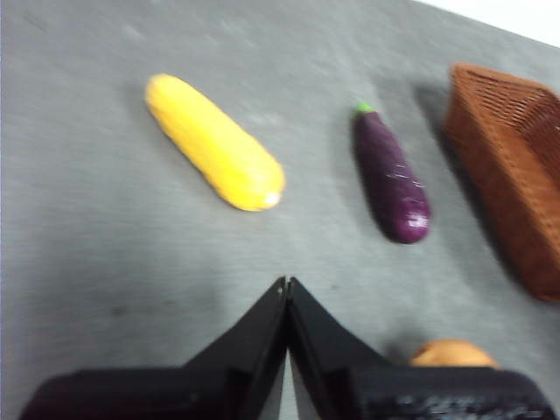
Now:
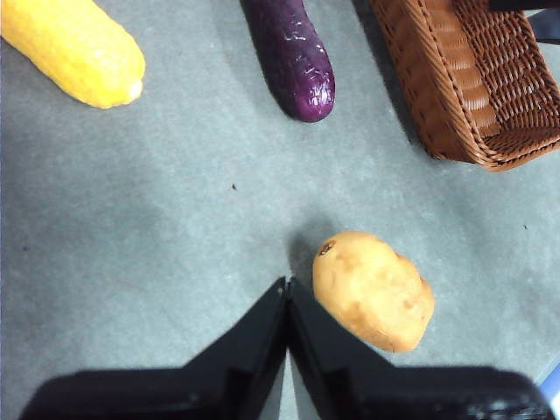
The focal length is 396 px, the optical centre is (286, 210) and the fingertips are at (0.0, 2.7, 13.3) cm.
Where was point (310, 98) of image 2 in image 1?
[406, 220]
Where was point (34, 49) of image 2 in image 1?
[208, 164]
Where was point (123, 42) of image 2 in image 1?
[270, 164]
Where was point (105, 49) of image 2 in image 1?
[257, 167]
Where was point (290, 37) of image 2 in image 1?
[391, 174]
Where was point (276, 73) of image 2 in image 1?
[377, 202]
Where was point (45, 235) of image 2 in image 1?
[186, 296]
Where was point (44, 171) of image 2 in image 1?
[196, 249]
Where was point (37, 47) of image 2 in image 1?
[210, 163]
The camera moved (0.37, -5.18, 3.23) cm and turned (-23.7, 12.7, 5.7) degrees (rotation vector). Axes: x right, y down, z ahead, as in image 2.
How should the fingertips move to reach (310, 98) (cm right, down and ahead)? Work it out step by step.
In image 1: (406, 220)
Lens distortion: small
With the camera's turn undone = (406, 220) rotated by (23.7, -12.7, -5.7) degrees = (312, 42)
Parallax in y = 42 - 98 = -56 px
Pixels from centre = 42 - 210 = -168 px
Depth = (focal length × move down - pixels from centre × move ahead) / parallax = (396 × (-5.18) - (-168) × 3.23) / (-56) = (-2051.28 - (-542.64)) / (-56) = -1508.64 / (-56) = 26.9 cm
Right of the camera = (x - centre x) × depth / focal length = (310 - 286) × 26.9 / 396 = 1.6 cm
Down from the camera = (y - centre y) × depth / focal length = (98 - 210) × 26.9 / 396 = -7.6 cm
From the fingertips = (right, down, depth) - fingertips = (1.6, -7.6, 26.9) - (0.0, 2.7, 13.3) = (1.6, -10.3, 13.6) cm
Between the fingers? no
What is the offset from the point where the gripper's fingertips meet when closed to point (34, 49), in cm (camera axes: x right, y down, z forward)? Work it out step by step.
In image 1: (208, 164)
Lens distortion: small
With the camera's turn undone = (208, 164) rotated by (23.7, -12.7, -5.7) degrees = (75, -18)
Parallax in y = -18 - 49 = -67 px
Pixels from centre = -18 - 210 = -228 px
Depth = (focal length × move down - pixels from centre × move ahead) / parallax = (396 × (-5.18) - (-228) × 3.23) / (-67) = (-2051.28 - (-736.44)) / (-67) = -1314.84 / (-67) = 19.6 cm
Right of the camera = (x - centre x) × depth / focal length = (34 - 286) × 19.6 / 396 = -12.5 cm
Down from the camera = (y - centre y) × depth / focal length = (49 - 210) × 19.6 / 396 = -8.0 cm
From the fingertips = (right, down, depth) - fingertips = (-12.5, -8.0, 19.6) - (0.0, 2.7, 13.3) = (-12.5, -10.7, 6.3) cm
Between the fingers? no
